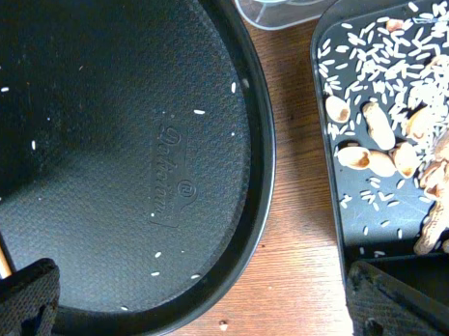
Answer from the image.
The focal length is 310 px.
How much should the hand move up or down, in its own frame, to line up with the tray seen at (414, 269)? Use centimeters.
8.6 down
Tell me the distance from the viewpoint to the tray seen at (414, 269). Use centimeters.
21.4
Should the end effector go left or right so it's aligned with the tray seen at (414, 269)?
right
